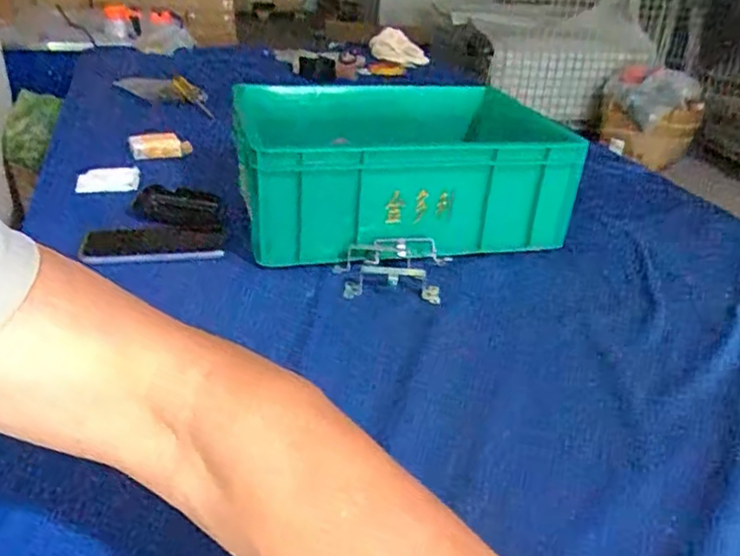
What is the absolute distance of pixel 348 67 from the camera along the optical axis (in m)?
1.762

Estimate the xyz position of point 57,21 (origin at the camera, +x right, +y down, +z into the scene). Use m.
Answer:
(-1.035, -0.851, 2.160)

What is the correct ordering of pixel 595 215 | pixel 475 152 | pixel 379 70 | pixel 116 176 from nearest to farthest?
pixel 475 152
pixel 595 215
pixel 116 176
pixel 379 70

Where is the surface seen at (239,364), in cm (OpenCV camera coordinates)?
(-6.0, 4.0, 30.1)

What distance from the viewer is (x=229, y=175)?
134.1 centimetres

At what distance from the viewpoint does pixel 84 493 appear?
433 millimetres

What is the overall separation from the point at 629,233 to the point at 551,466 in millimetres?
333

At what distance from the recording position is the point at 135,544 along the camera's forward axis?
1.369 ft

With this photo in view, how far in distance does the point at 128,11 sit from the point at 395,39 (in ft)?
2.719

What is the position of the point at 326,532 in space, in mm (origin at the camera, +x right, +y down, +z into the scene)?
(-18, 103, 263)

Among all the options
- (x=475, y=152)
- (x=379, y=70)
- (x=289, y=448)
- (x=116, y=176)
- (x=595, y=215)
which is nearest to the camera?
(x=289, y=448)

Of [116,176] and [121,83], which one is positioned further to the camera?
[121,83]

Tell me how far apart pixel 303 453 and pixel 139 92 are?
4.191 ft

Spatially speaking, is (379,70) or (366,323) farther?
(379,70)

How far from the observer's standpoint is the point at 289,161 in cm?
70.1

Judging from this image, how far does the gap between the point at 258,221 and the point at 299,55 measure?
1.076m

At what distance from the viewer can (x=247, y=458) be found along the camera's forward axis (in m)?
0.278

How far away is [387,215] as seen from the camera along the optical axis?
774mm

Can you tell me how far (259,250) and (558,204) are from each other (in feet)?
1.224

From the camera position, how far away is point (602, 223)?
0.834 metres

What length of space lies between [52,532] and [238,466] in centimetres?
22.3

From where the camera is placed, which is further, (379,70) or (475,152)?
(379,70)
